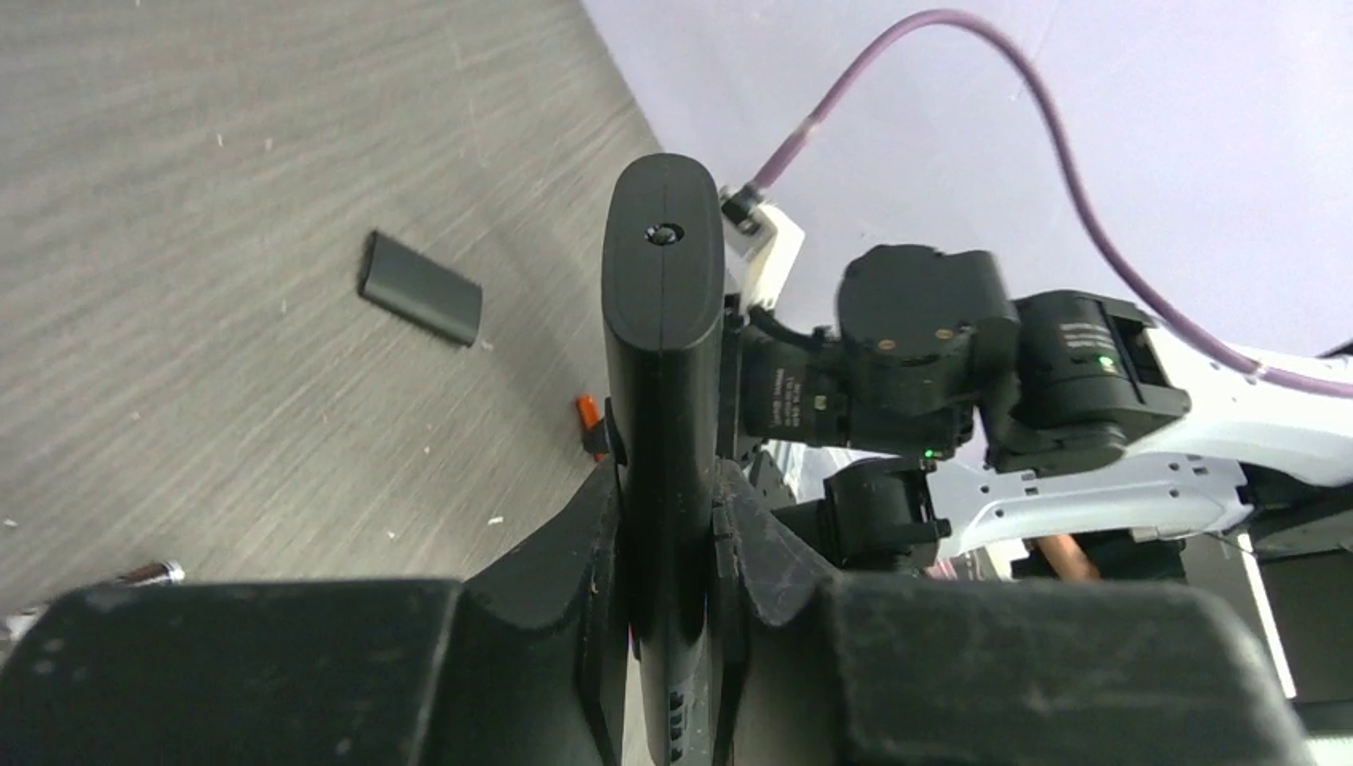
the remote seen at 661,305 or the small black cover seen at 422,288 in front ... remote
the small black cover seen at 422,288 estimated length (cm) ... 6
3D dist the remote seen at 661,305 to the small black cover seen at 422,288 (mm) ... 287
